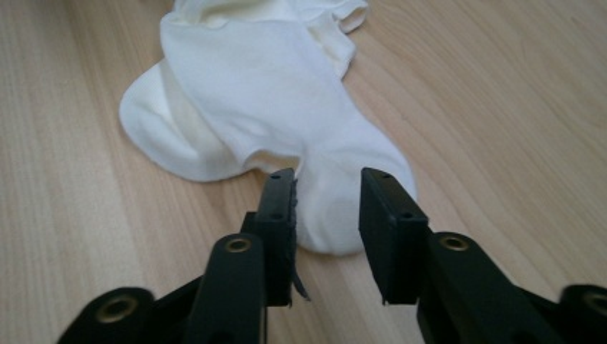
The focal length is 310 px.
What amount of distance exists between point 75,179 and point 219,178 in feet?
0.209

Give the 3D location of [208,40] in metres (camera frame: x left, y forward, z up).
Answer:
(0.050, 0.164, 0.070)

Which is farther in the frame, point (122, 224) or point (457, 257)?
point (122, 224)

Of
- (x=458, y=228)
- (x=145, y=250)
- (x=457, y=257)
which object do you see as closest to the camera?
(x=457, y=257)

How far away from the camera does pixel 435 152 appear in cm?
17.0

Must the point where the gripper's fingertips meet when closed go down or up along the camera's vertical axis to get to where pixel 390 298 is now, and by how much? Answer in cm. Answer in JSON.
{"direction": "down", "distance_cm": 2.2}

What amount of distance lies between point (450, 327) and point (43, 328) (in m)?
0.139

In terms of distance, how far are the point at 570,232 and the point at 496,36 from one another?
13.9cm

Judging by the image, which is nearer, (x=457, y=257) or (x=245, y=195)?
(x=457, y=257)

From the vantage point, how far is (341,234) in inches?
4.88

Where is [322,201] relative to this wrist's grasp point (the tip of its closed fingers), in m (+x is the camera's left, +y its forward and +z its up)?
(0.001, 0.016, -0.004)

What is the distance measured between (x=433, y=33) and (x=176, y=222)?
19.9cm

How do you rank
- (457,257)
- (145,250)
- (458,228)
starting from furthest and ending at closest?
(458,228)
(145,250)
(457,257)

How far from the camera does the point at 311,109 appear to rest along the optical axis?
157 mm

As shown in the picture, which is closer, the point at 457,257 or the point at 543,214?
the point at 457,257

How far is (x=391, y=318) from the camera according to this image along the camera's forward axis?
0.433 ft

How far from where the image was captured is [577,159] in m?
0.181

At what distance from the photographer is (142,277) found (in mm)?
126

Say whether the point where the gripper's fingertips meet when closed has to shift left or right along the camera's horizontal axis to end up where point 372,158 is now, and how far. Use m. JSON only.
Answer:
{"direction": "right", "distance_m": 0.025}

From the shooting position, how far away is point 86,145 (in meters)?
0.146

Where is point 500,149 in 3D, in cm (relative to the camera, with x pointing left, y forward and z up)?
(-11.3, 17.7, 1.3)

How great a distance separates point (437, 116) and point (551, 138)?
72 millimetres

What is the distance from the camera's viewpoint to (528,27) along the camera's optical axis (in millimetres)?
225

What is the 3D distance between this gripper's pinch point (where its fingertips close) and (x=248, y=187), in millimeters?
48

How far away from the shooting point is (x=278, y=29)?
0.569 feet

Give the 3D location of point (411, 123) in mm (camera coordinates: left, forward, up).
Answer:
(-62, 176, 28)
